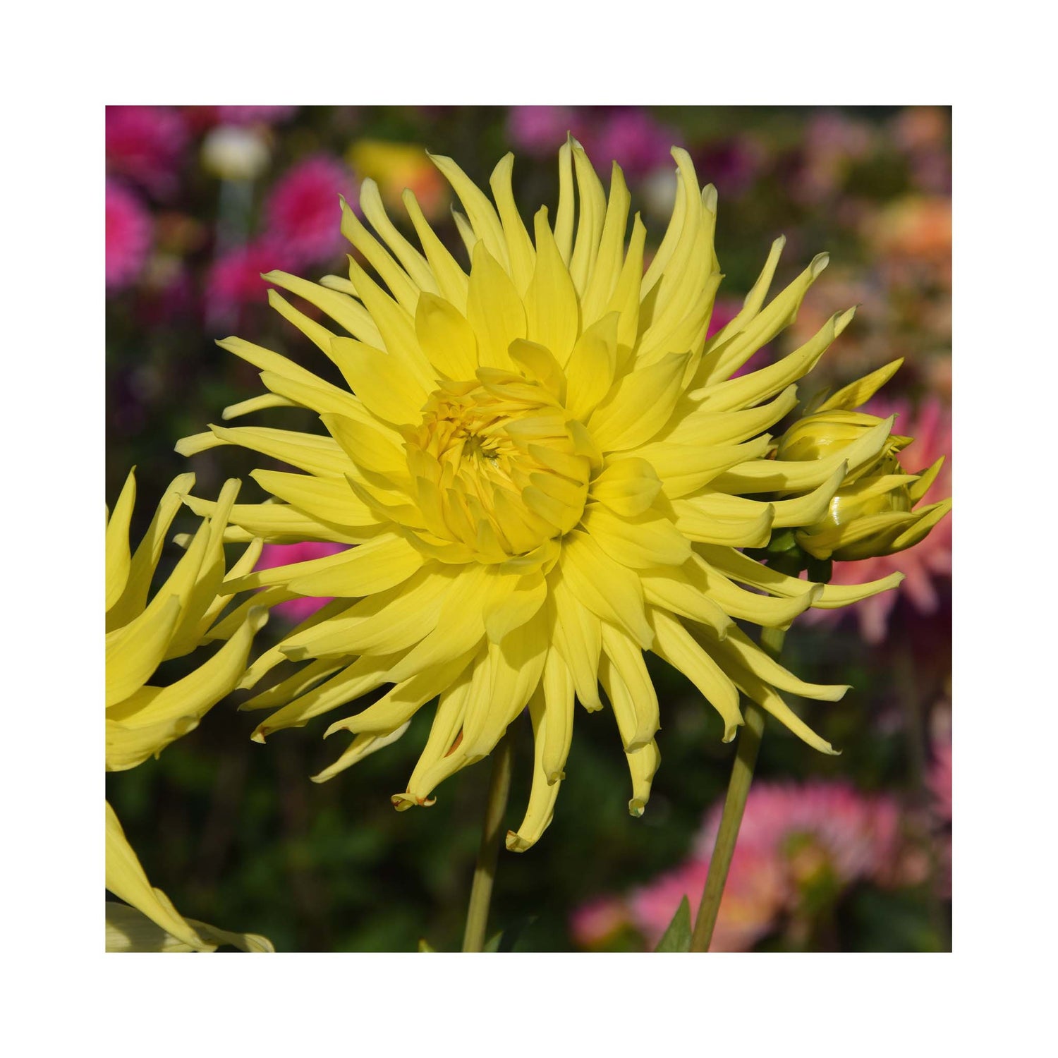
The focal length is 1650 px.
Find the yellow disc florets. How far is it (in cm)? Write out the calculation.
Location: (496, 465)
Edge pixels: (454, 383), (537, 548)
Span in the image = √((537 − 454)² + (548 − 383)²) = 185 px
Physical span ≈ 4.2 cm
Depth = focal length × physical span / span in the image = 1650 × 4.2 / 185 = 37.5 cm
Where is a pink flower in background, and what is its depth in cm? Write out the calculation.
Location: (764, 863)
Edge pixels: (577, 939), (897, 810)
Span in the image = √((897 − 577)² + (939 − 810)²) = 345 px
Physical span ≈ 12.5 cm
Depth = focal length × physical span / span in the image = 1650 × 12.5 / 345 = 59.8 cm
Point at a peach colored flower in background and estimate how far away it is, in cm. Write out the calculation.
Location: (915, 556)
Edge pixels: (875, 641), (937, 400)
Span in the image = √((937 − 875)² + (641 − 400)²) = 249 px
Physical span ≈ 8.4 cm
Depth = focal length × physical span / span in the image = 1650 × 8.4 / 249 = 55.7 cm
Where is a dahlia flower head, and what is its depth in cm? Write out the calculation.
Location: (531, 478)
Edge pixels: (319, 780), (706, 187)
Span in the image = √((706 − 319)² + (780 − 187)²) = 708 px
Physical span ≈ 16.0 cm
Depth = focal length × physical span / span in the image = 1650 × 16.0 / 708 = 37.3 cm
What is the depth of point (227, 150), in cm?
78.2
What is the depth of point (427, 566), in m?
0.383
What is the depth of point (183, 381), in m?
0.743
